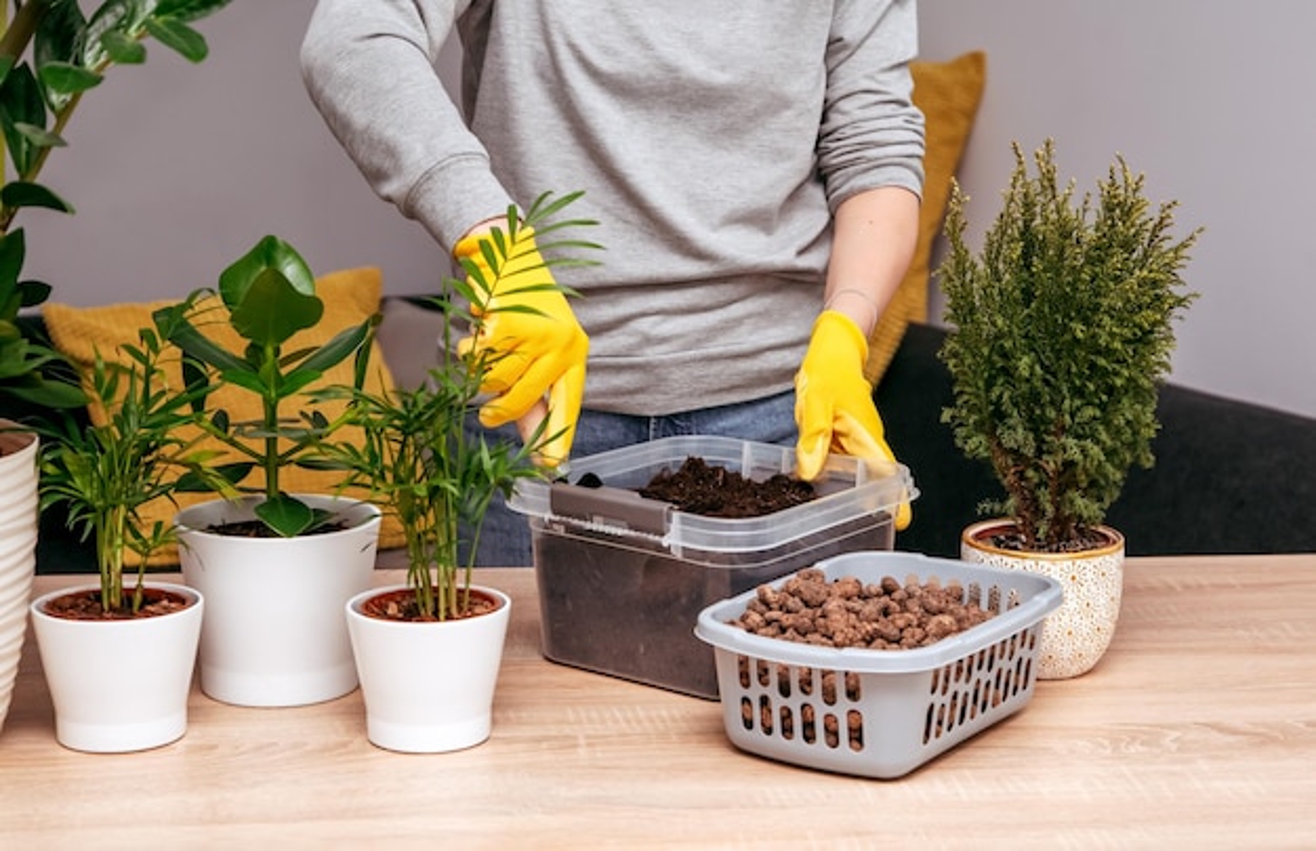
1. does the yellow rubber glove at (x=526, y=345) exceed 2.7m in distance from the camera
No
2. camera to the white plastic basket at (x=881, y=681) distance pls
(Unit: m)
1.68m
3. Give an estimate of the distance between the white plastic basket at (x=881, y=681) and the yellow rubber glove at (x=526, y=345). (Unit: m)
0.45m
